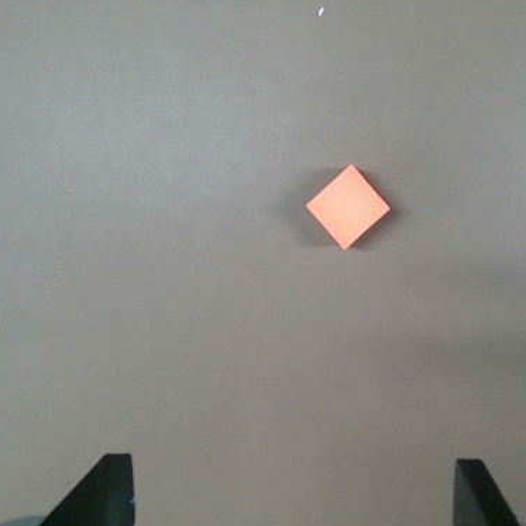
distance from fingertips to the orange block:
409 millimetres
